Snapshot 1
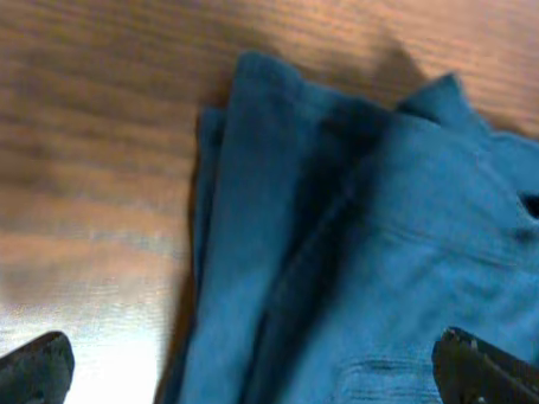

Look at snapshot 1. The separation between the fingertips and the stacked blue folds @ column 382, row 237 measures 112mm.
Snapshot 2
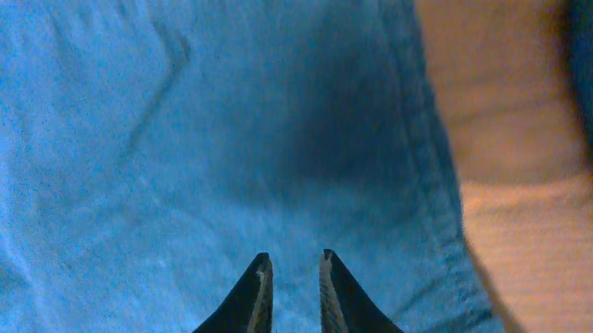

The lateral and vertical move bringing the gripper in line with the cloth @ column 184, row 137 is 63mm left and 14mm up.
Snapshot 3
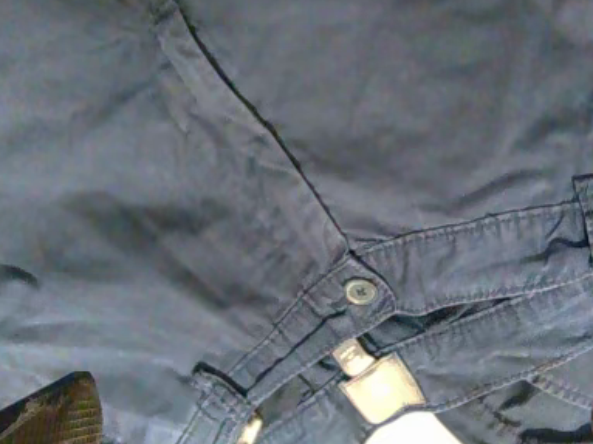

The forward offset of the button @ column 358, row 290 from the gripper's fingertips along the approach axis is 152mm.
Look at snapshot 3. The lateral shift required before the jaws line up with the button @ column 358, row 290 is 7mm right.
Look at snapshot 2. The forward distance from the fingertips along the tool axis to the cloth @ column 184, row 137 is 90mm.
